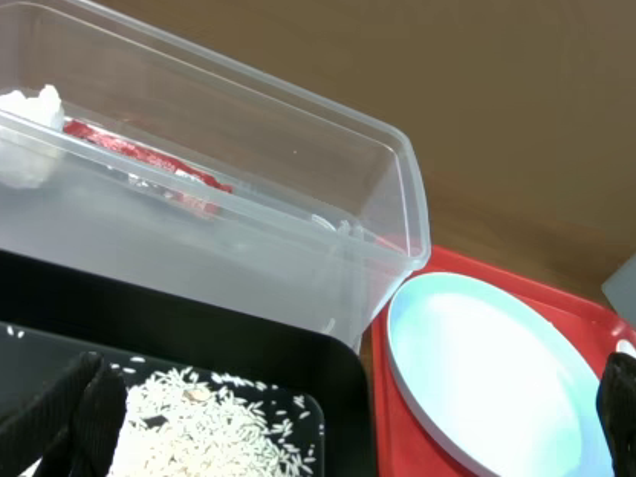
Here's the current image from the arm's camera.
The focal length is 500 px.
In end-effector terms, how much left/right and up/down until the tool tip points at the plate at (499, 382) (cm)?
right 10.2 and down 21.1
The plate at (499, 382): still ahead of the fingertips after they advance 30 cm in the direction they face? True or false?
False.
